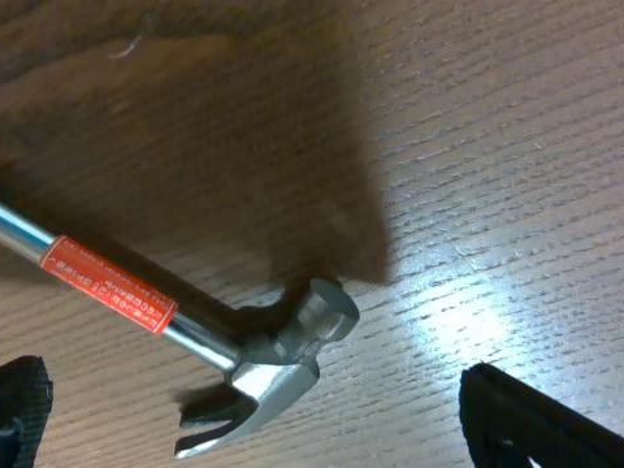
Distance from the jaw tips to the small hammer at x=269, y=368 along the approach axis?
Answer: Around 1.3 cm.
